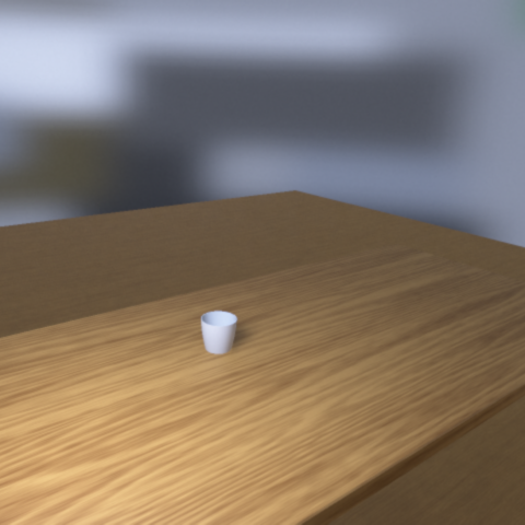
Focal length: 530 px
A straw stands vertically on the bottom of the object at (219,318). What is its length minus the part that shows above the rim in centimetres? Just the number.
5.0
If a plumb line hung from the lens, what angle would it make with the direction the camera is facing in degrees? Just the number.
71
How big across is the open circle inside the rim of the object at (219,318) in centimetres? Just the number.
6.0
